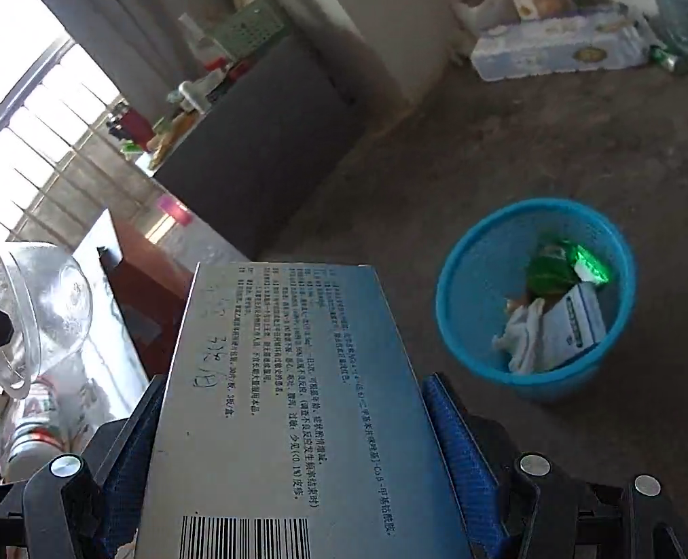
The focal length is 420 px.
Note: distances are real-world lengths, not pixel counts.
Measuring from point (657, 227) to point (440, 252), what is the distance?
0.44 m

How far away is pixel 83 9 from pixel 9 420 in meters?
1.13

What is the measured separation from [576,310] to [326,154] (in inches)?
36.01

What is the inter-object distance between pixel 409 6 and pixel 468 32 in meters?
0.21

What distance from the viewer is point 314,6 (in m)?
1.00

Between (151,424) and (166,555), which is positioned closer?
(166,555)

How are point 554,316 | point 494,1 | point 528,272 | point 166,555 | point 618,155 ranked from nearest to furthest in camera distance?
1. point 166,555
2. point 554,316
3. point 528,272
4. point 618,155
5. point 494,1

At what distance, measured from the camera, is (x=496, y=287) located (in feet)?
1.93

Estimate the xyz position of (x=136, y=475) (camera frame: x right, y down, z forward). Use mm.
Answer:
(-46, 45, 79)

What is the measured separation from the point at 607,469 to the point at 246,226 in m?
1.04

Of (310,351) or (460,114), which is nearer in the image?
(310,351)

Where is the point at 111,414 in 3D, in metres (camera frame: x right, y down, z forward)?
(-0.205, 0.122, 0.317)

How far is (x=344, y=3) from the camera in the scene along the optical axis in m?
0.95

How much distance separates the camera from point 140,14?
970mm

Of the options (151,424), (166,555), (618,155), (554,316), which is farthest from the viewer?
(618,155)

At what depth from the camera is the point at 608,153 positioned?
70.7cm

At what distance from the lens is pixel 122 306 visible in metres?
0.68

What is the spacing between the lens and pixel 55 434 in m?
0.29

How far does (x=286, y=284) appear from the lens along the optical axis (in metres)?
0.15

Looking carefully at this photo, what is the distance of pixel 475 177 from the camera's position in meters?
0.89

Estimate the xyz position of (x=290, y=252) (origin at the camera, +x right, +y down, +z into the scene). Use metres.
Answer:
(-0.145, -0.074, 1.125)

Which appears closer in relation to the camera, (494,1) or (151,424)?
(151,424)

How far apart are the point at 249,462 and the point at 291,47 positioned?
113.9 centimetres
